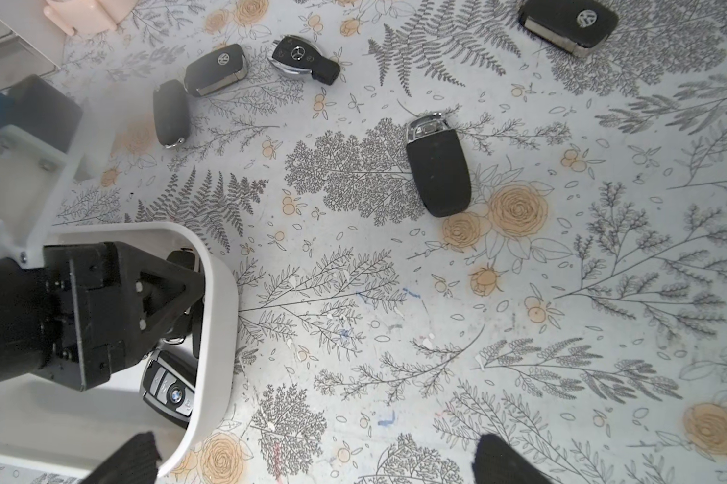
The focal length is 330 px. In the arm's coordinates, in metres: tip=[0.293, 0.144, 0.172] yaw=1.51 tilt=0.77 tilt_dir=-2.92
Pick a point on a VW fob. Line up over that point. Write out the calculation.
VW fob: at (569, 16)
Spot straight below the gripper: (372, 399)
Offset right in the image: about 0.160 m
Offset up in the image: about 0.260 m
Image right, in the arm's axes = (cos(yaw), sin(yaw)) = (cos(1.51), sin(1.51)) = (0.061, 0.998)
Image up, in the arm's axes = (-sin(yaw), cos(yaw)) = (-0.998, 0.061)
Move = offset right * image right + offset up * image up = 0.160 * (0.061, 0.998) + 0.260 * (-0.998, 0.061) = (-0.250, 0.176) m
Target = tip + move = (0.293, 0.144) + (-0.250, 0.176) = (0.043, 0.320) m
Length of the move = sqrt((-0.250)^2 + 0.176^2) = 0.306 m
Lined up before moving (within 0.02 m)? 0.306 >= 0.02, so no
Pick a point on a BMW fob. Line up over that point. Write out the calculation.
BMW fob: at (170, 391)
Spot straight below the gripper: (372, 399)
Offset right in the image: about -0.157 m
Offset up in the image: about 0.003 m
Image right, in the arm's axes = (cos(yaw), sin(yaw)) = (cos(1.51), sin(1.51)) = (0.061, 0.998)
Image up, in the arm's axes = (-sin(yaw), cos(yaw)) = (-0.998, 0.061)
Move = offset right * image right + offset up * image up = -0.157 * (0.061, 0.998) + 0.003 * (-0.998, 0.061) = (-0.013, -0.157) m
Target = tip + move = (0.293, 0.144) + (-0.013, -0.157) = (0.280, -0.013) m
Length of the move = sqrt((-0.013)^2 + (-0.157)^2) = 0.158 m
Lined up before moving (within 0.02 m)? 0.158 >= 0.02, so no
